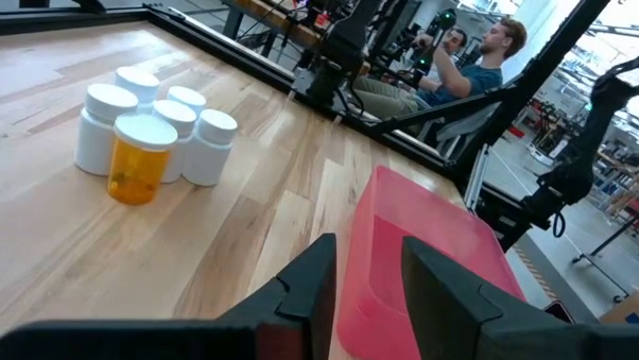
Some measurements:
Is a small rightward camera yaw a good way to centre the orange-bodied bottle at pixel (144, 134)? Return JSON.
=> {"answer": "no"}
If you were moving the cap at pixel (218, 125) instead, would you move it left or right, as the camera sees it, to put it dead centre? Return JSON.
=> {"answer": "right"}
